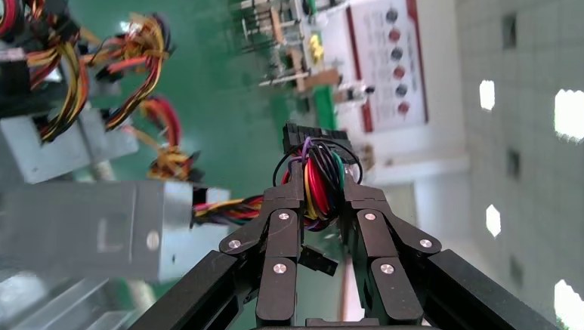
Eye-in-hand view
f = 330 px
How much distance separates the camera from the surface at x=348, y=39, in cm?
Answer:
685.8 cm
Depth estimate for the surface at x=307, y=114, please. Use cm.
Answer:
589.1 cm
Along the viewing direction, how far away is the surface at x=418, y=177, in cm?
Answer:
727.8 cm
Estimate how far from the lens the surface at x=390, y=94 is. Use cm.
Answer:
706.4 cm
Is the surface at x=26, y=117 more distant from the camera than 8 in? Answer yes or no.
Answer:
yes
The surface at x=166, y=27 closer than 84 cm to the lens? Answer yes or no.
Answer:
yes
